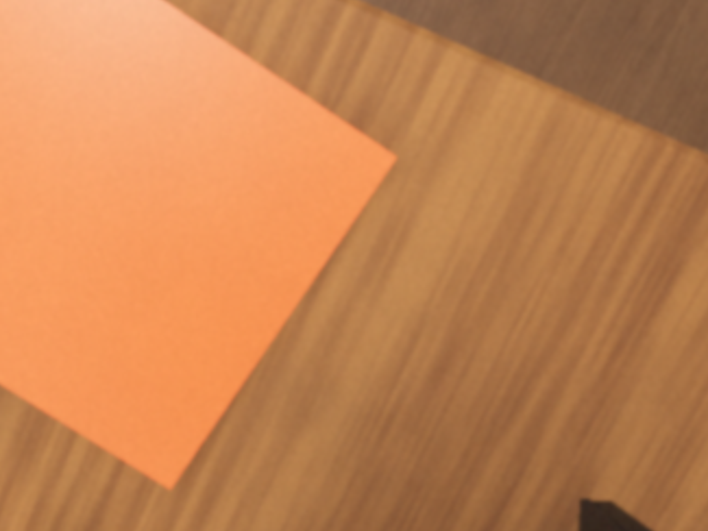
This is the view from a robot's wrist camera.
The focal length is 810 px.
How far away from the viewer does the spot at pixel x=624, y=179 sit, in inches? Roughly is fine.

7 in.

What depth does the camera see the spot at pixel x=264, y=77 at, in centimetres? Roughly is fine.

Its depth is about 17 cm.

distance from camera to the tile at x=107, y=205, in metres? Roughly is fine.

Close to 0.17 m.

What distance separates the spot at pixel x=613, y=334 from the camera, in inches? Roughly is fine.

That's 7 in.

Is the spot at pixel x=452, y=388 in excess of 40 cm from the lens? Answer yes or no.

no

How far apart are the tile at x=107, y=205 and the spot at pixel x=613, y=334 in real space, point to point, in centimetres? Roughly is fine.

I'd say 11 cm.

